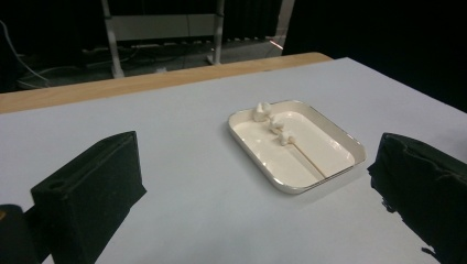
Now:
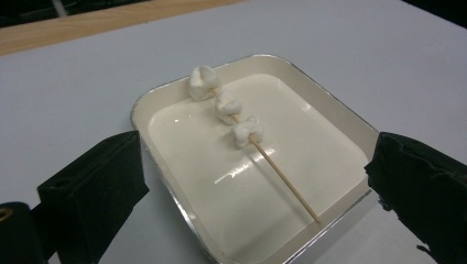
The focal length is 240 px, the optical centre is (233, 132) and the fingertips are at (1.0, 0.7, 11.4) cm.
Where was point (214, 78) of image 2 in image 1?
[269, 109]
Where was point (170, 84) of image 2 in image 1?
[245, 110]
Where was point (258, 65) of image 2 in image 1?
[291, 106]
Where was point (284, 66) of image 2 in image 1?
[307, 108]
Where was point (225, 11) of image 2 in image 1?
[266, 75]
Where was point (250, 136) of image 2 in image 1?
[289, 138]
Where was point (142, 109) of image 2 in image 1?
[232, 121]
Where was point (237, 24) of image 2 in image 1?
[275, 83]
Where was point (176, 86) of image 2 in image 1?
[247, 112]
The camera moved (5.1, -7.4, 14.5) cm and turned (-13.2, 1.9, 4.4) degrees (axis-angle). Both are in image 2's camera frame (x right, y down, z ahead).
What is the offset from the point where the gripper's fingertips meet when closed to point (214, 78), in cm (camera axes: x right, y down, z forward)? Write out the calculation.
Match in image 1: (269, 109)
Lens distortion: small
With the camera's turn undone = (269, 109) rotated by (13.2, -1.9, -4.4) degrees = (258, 49)
Shift in x = 258 - 214 = 44 px
Pixels from centre = 258 - 233 = 25 px
Depth = (focal length * move right - pixels from centre * move ahead) / shift = (240 * 5.1 - 25 * 14.5) / 44 = (1224 - 362.5) / 44 = 861.5 / 44 = 19.6 cm
Right of the camera = (x - centre x) * depth / focal length = (214 - 233) * 19.6 / 240 = -1.6 cm
Down from the camera = (y - centre y) * depth / focal length = (78 - 132) * 19.6 / 240 = -4.4 cm
Offset = (right, down, depth) - fingertips = (-1.6, -4.4, 19.6) - (1.0, 0.7, 11.4) = (-2.6, -5.1, 8.2) cm
Would the fingertips close on that exact spot? no
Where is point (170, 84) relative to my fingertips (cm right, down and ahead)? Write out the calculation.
Match in image 1: (245, 110)
Lens distortion: small
With the camera's turn undone = (245, 110) rotated by (13.2, -1.9, -4.4) degrees = (233, 51)
Shift in x = 233 - 170 = 63 px
Pixels from centre = 233 - 233 = 0 px
Depth = (focal length * move right - pixels from centre * move ahead) / shift = (240 * 5.1 - 0 * 14.5) / 63 = (1224 - 0) / 63 = 1224 / 63 = 19.4 cm
Right of the camera = (x - centre x) * depth / focal length = (170 - 233) * 19.4 / 240 = -5.1 cm
Down from the camera = (y - centre y) * depth / focal length = (84 - 132) * 19.4 / 240 = -3.9 cm
Offset = (right, down, depth) - fingertips = (-5.1, -3.9, 19.4) - (1.0, 0.7, 11.4) = (-6.1, -4.6, 8.0) cm
Would the fingertips close on that exact spot? no
